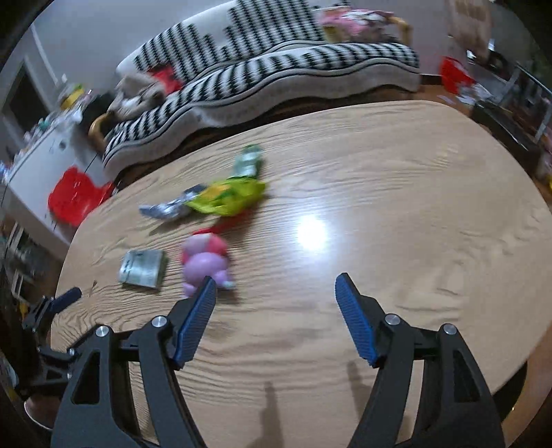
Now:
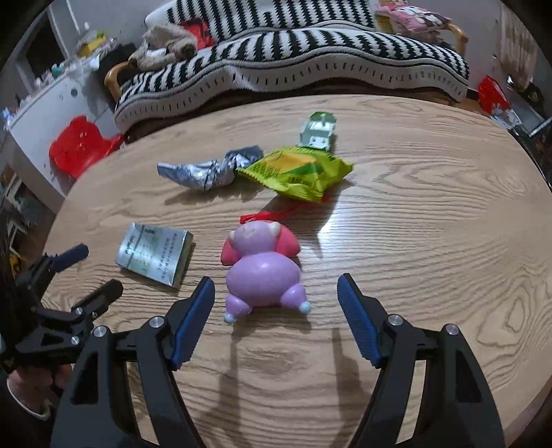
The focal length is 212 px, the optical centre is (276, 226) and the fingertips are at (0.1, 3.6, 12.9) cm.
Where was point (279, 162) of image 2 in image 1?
[210, 193]
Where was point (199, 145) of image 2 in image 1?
[171, 186]
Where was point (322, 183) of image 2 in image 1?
[236, 202]
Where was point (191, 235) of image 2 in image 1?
[166, 253]
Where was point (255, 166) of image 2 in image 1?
[197, 199]
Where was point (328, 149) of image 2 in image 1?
[253, 174]
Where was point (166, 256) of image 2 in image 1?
[151, 269]
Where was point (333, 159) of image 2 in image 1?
[249, 182]
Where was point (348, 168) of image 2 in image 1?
[262, 186]
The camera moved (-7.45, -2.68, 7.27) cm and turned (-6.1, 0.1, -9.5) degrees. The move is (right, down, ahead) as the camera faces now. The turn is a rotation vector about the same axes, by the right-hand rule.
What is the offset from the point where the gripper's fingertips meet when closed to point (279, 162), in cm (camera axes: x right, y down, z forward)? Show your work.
In image 1: (210, 193)
Lens distortion: small
Without the rotation = (210, 193) rotated by (6.1, -0.1, 9.5) degrees = (216, 159)
Parallax in x = 216 - 279 = -63 px
Pixels from centre = 216 - 276 = -60 px
Depth = (focal length × move right - pixels from centre × move ahead) / parallax = (212 × (-7.45) - (-60) × 7.27) / (-63) = (-1579.4 - (-436.2)) / (-63) = -1143.2 / (-63) = 18.1 cm
Right of the camera = (x - centre x) × depth / focal length = (279 - 276) × 18.1 / 212 = 0.3 cm
Down from the camera = (y - centre y) × depth / focal length = (162 - 226) × 18.1 / 212 = -5.5 cm
Offset = (right, down, depth) - fingertips = (0.3, -5.5, 18.1) - (0.1, 3.6, 12.9) = (0.2, -9.1, 5.2) cm
Would the fingertips close on that exact spot? no
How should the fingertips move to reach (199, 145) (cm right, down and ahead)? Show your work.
In image 1: (171, 186)
Lens distortion: too large to triangulate
Estimated depth ≈ 29.2 cm
Right of the camera ≈ -11.8 cm
Down from the camera ≈ -12.2 cm
Offset = (right, down, depth) - fingertips = (-11.8, -12.2, 29.2) - (0.1, 3.6, 12.9) = (-11.9, -15.8, 16.3) cm
Would the fingertips close on that exact spot? no
